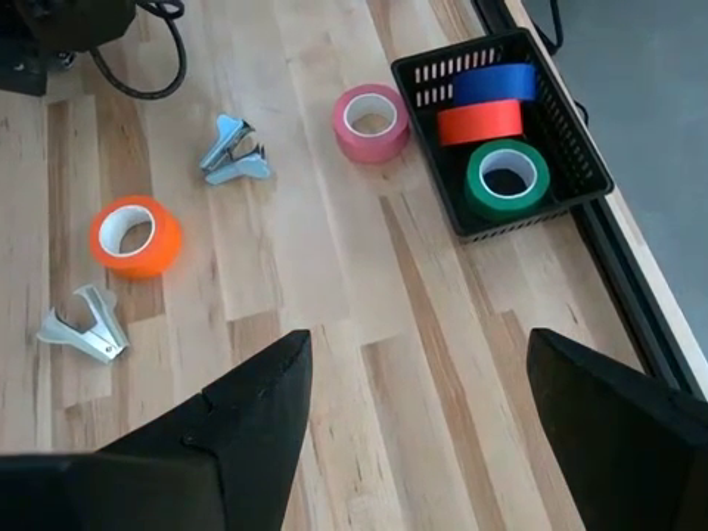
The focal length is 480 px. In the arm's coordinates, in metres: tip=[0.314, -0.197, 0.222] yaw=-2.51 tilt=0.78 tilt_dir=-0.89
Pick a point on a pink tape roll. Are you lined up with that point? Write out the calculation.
Pink tape roll: at (370, 121)
Going straight down, the gripper lands at: (413, 434)
Error right in the picture ≈ -0.030 m
Error up in the picture ≈ 0.252 m
Picture right, in the arm's axes = (cos(yaw), sin(yaw)) = (cos(-2.51), sin(-2.51)) = (-0.807, -0.590)
Picture up, in the arm's axes = (-sin(yaw), cos(yaw)) = (0.590, -0.807)
Move = error right × picture right + error up × picture up = -0.030 × (-0.807, -0.590) + 0.252 × (0.590, -0.807) = (0.173, -0.186) m
New position = tip + move = (0.314, -0.197) + (0.173, -0.186) = (0.487, -0.383) m
Length of the move = √(0.173² + (-0.186)²) = 0.254 m
Lined up (within 0.02 m)? 0.254 ≥ 0.02, so no
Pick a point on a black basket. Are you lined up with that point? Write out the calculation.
Black basket: at (558, 142)
Going straight down, the gripper lands at: (413, 434)
Error right in the picture ≈ 0.114 m
Error up in the picture ≈ 0.205 m
Picture right, in the arm's axes = (cos(yaw), sin(yaw)) = (cos(-2.51), sin(-2.51)) = (-0.807, -0.590)
Picture up, in the arm's axes = (-sin(yaw), cos(yaw)) = (0.590, -0.807)
Move = error right × picture right + error up × picture up = 0.114 × (-0.807, -0.590) + 0.205 × (0.590, -0.807) = (0.029, -0.233) m
New position = tip + move = (0.314, -0.197) + (0.029, -0.233) = (0.343, -0.430) m
Length of the move = √(0.029² + (-0.233)²) = 0.235 m
Lined up (within 0.02 m)? 0.235 ≥ 0.02, so no
